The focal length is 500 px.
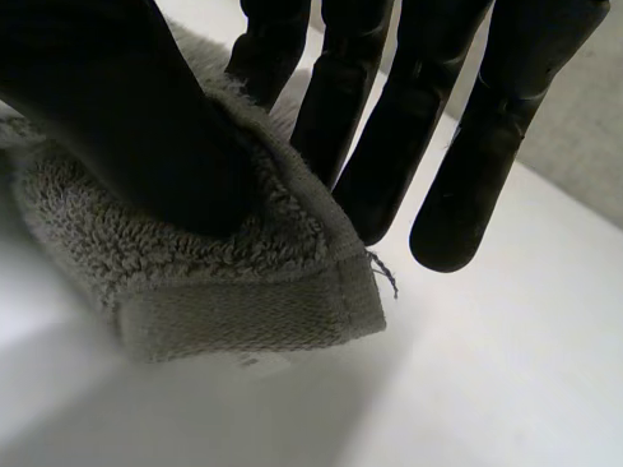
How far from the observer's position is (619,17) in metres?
0.576

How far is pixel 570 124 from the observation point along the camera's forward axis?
0.623 m

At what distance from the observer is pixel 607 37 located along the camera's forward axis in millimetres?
586

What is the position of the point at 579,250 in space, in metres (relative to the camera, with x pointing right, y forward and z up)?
(0.237, 0.455, -0.016)

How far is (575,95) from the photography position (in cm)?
61.4

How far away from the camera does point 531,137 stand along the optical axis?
646 mm

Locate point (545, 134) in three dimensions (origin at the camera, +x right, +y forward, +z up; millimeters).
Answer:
(289, 638, 121)

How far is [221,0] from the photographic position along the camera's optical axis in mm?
605

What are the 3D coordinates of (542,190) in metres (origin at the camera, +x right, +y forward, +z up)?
(0.267, 0.597, 0.049)

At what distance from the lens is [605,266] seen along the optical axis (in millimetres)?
455

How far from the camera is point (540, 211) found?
1.701 feet

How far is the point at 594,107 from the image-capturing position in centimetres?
60.8
